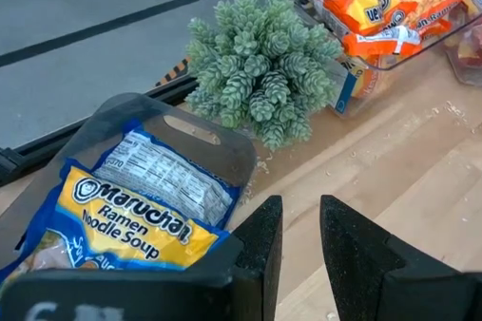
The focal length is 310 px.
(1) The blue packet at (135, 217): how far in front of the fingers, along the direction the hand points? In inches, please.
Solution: 3.9 inches
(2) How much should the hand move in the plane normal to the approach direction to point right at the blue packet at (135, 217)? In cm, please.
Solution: left by 11.1 centimeters, down by 6.6 centimeters
